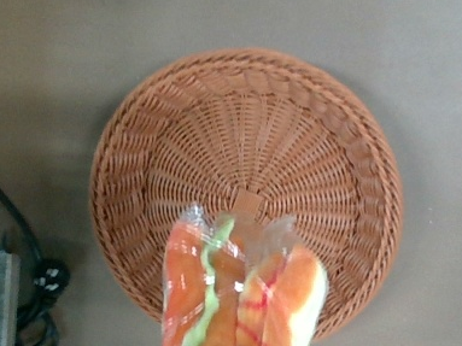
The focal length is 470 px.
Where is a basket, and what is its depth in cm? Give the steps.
Position in the image: (247, 132)
Opposite edges: (91, 173), (402, 204)
Size in the image = sqrt((402 - 91)**2 + (204 - 173)**2) = 313 px
Actual size ~ 28.5 cm
Depth = focal length * actual size / size in the image = 470 * 28.5 / 313 = 42.8 cm
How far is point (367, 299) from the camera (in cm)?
44.5
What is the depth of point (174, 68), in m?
0.401
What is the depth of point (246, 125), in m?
0.447
